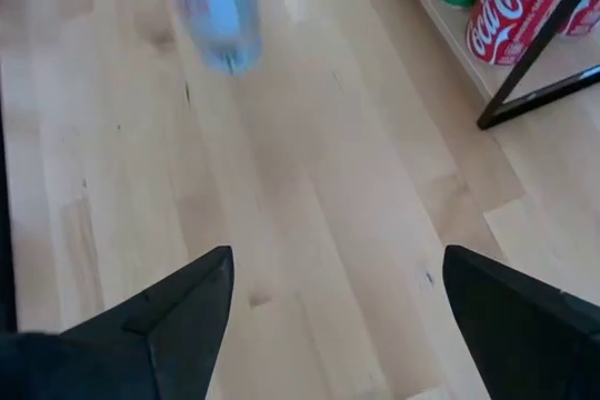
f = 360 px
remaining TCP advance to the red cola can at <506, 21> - 216 mm
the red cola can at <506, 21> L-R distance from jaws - right: 145 mm
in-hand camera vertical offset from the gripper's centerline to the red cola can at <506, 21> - up: 88 mm
